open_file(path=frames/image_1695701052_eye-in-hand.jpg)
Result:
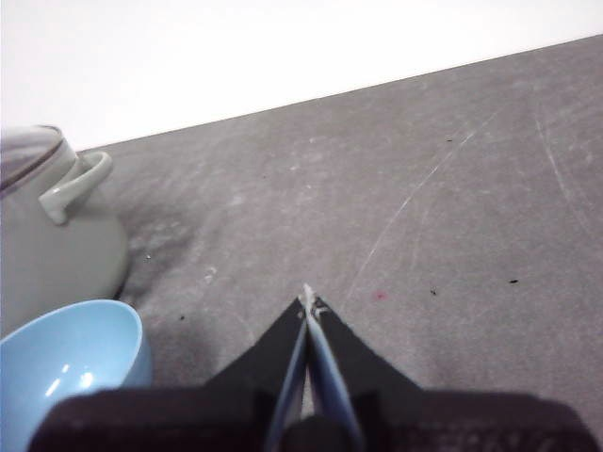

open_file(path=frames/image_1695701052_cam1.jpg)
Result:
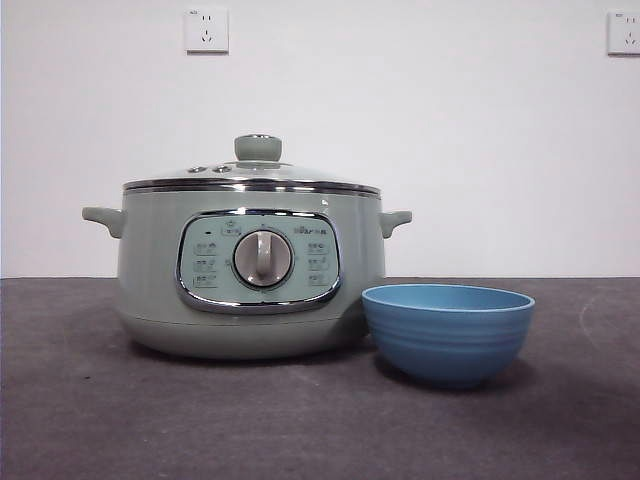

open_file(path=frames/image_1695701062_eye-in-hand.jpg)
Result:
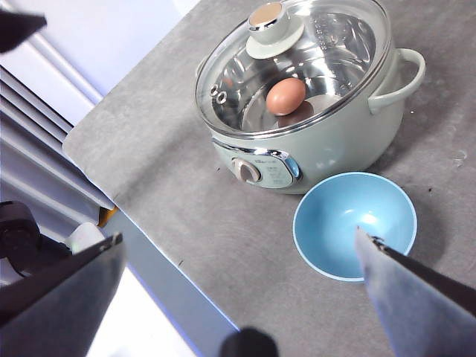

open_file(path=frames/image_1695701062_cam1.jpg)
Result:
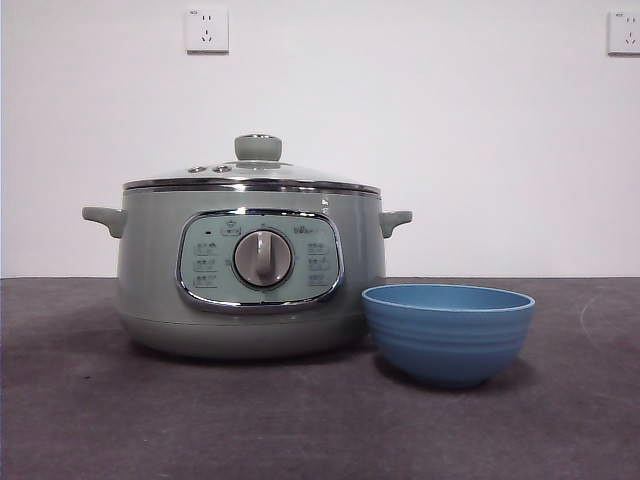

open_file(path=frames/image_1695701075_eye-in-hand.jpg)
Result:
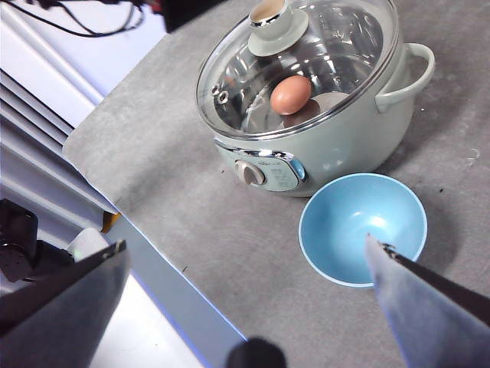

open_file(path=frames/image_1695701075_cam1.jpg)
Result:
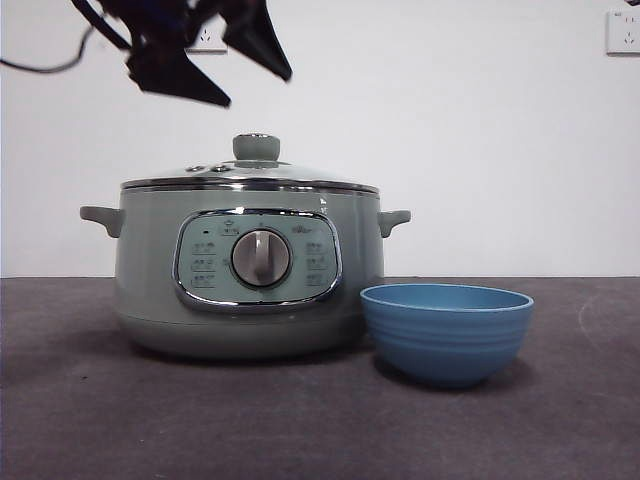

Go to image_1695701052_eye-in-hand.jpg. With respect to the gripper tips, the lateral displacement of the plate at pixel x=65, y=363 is 16.5 cm left.
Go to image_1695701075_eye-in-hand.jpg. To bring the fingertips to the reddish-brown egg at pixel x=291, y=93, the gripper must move 5.2 cm right, 1.9 cm up and 33.3 cm forward.
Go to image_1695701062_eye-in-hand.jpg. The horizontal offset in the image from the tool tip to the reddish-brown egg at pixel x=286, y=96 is 5.7 cm right.
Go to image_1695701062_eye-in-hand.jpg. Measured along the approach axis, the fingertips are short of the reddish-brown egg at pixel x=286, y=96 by 33.5 cm.
